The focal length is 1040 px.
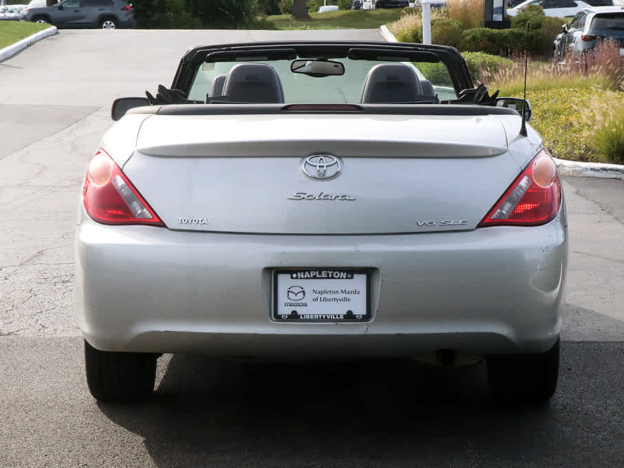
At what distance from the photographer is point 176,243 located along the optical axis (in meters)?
3.54

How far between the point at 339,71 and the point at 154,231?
2.13 metres

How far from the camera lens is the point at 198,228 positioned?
140 inches

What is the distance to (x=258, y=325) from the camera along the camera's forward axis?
3526mm

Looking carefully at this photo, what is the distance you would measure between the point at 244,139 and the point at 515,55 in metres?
20.7

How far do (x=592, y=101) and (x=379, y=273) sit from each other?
9.89 metres

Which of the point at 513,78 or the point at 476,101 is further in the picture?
the point at 513,78

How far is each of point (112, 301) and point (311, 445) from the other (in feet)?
2.98

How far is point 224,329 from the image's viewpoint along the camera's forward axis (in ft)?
11.6

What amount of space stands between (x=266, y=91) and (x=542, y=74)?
12930 millimetres

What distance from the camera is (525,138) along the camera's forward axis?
386 cm

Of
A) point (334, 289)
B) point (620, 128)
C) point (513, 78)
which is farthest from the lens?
point (513, 78)

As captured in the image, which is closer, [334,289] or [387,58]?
[334,289]

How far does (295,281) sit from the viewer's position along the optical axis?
3521mm

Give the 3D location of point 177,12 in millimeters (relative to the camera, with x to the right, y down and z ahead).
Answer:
(-5990, -9891, 46122)

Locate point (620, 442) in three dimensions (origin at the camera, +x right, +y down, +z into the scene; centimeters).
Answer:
(115, 78, 386)

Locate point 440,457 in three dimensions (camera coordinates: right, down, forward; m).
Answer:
(0.46, 0.80, 3.70)

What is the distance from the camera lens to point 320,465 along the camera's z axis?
3.63 metres

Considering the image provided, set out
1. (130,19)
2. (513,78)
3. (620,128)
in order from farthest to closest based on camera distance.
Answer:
(130,19) > (513,78) > (620,128)

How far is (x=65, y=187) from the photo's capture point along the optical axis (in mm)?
10036

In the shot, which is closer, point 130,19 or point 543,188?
point 543,188

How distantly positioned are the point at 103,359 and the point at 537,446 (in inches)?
66.5

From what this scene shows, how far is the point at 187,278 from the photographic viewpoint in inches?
139
